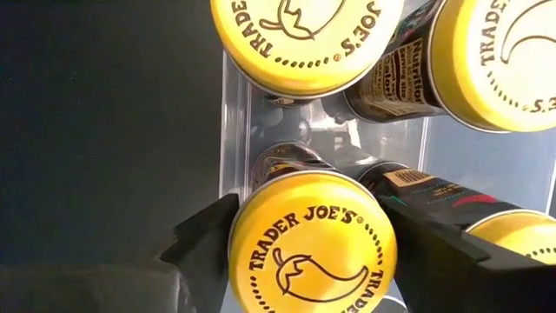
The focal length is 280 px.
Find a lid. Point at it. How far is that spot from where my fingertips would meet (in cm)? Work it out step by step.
Where the fingertips would meet: at (309, 206), depth ≈ 10.9 cm
Lid: at (314, 250), depth ≈ 7.7 cm
Forward = object depth - fingertip depth = 7.7 - 10.9 = -3.2 cm
Right of the fingertips ≈ -0.2 cm
Down from the fingertips ≈ 0.7 cm
Total distance = √(forward² + right² + down²) = √((-3.2)² + (-0.2)² + 0.7²) = 3.3 cm
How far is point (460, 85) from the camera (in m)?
0.076
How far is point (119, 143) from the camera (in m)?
0.187
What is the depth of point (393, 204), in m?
0.095
